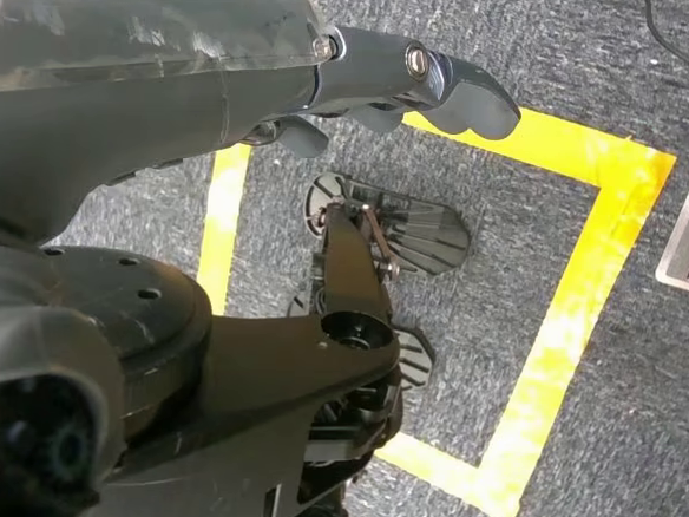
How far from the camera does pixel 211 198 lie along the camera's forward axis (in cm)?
79.7

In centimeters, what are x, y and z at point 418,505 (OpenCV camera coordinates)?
(11.3, 37.5, 77.1)

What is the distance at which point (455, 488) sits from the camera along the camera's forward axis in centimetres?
73.1

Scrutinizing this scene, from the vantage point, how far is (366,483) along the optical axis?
2.651 feet

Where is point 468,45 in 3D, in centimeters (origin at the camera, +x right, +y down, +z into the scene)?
(14.3, -24.4, 56.8)

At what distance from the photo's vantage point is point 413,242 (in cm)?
63.3

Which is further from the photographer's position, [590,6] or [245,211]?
[245,211]

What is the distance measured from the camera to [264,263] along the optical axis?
0.784m

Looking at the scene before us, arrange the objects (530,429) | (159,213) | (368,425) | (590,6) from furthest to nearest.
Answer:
(159,213), (530,429), (590,6), (368,425)

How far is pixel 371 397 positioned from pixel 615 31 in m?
0.463

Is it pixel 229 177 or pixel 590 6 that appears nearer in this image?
pixel 590 6

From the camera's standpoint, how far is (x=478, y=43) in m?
0.562

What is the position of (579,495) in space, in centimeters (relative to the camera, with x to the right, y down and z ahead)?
(30.9, 31.1, 64.9)

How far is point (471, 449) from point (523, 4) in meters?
0.570

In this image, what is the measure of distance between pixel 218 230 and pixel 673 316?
631 mm

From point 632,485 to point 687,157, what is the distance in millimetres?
407

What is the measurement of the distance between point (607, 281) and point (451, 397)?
0.261 m

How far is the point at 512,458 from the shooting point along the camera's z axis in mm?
678

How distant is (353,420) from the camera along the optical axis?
0.277 metres

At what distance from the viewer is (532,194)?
577 mm

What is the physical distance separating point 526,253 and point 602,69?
21.8 centimetres

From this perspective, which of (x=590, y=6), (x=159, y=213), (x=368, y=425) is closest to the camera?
(x=368, y=425)

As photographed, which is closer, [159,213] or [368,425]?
[368,425]
